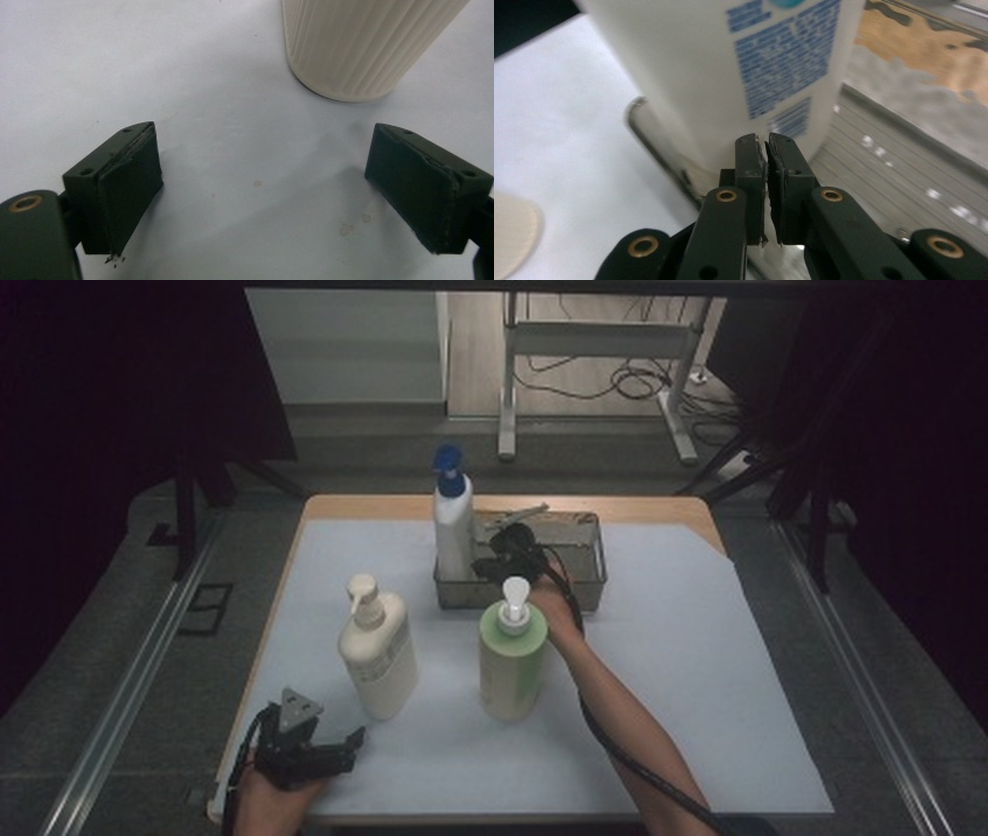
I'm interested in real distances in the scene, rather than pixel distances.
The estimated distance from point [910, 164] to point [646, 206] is 18.3 cm.
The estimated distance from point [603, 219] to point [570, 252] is 2.7 cm.
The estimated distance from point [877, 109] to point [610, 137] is 21.4 cm.
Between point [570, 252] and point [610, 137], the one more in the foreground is point [570, 252].
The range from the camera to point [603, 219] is 17.5 cm.
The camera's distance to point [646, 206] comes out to 17.7 cm.
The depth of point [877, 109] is 19.4 cm.
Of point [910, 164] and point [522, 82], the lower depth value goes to point [910, 164].
